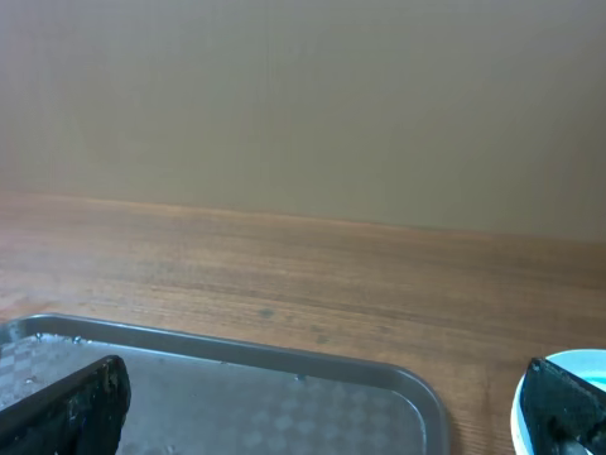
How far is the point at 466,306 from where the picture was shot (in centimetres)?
43.0

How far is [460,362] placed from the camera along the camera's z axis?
0.357 metres

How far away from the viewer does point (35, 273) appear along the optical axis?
509mm

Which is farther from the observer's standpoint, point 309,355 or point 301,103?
point 301,103

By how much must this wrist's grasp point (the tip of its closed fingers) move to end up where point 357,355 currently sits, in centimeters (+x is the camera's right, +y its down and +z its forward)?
(4.5, 8.1, 27.4)

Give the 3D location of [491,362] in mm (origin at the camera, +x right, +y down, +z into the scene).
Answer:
(169, 120, 356)

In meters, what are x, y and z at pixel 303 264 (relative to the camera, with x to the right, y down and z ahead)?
(0.002, 0.047, 0.516)

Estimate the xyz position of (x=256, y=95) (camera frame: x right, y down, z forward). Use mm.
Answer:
(-65, -188, 586)

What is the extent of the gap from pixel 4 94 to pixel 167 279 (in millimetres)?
475

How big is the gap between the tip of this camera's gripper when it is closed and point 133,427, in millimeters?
270

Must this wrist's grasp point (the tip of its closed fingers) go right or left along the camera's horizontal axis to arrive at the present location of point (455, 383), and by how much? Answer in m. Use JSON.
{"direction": "right", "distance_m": 0.122}

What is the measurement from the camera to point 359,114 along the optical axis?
562 millimetres

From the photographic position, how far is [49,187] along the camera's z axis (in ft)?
2.471

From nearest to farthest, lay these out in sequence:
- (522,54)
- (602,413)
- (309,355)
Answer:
(602,413)
(309,355)
(522,54)

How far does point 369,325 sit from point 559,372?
1.099ft

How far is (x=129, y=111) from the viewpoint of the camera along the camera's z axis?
25.48 inches

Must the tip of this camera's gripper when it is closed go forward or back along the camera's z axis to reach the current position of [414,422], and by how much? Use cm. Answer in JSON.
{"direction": "forward", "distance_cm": 20.5}

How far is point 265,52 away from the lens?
0.557 m

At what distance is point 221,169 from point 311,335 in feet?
1.146

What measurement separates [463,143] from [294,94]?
24.2 cm

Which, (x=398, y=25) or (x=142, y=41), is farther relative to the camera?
(x=142, y=41)

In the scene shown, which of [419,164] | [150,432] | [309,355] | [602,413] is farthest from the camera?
[419,164]

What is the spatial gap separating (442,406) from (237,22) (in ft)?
1.686

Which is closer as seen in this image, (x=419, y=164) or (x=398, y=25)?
(x=398, y=25)

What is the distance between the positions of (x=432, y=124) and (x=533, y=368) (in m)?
0.501

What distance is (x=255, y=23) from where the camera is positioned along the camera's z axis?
0.544 meters

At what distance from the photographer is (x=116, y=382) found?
0.303ft
